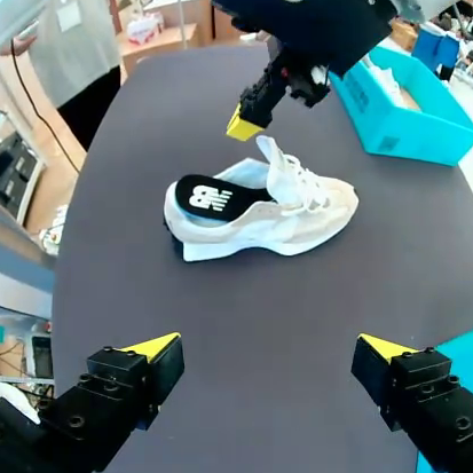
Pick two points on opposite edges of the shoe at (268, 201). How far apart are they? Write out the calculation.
Actual span ≈ 21.6 cm
Opposite edges: (183, 248), (317, 175)
Span in the image = √((317 − 183)² + (248 − 175)²) = 153 px
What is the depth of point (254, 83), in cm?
52.9
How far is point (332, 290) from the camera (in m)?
0.356
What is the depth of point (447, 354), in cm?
31.9
